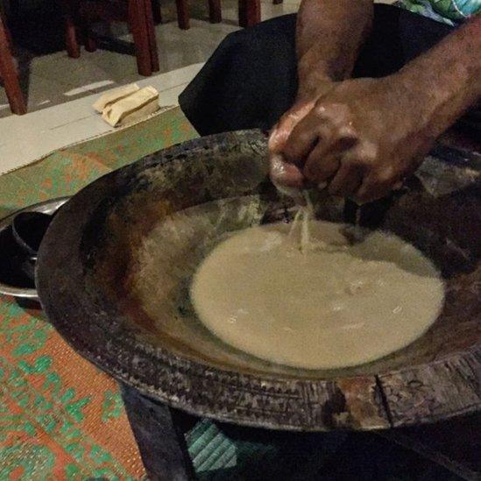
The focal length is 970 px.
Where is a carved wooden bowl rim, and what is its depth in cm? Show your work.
Pixel: (236, 386)
Opposite edges: (39, 278), (474, 411)
Size in pixels = √((474 − 39)² + (411 − 278)²) = 455 px
True size ≈ 46.0 cm
Distance from the camera = focal length × true size ÷ size in pixels = 970 × 46.0 ÷ 455 = 98.1 cm
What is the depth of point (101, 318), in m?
1.069
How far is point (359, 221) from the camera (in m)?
1.405
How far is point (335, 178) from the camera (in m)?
1.164
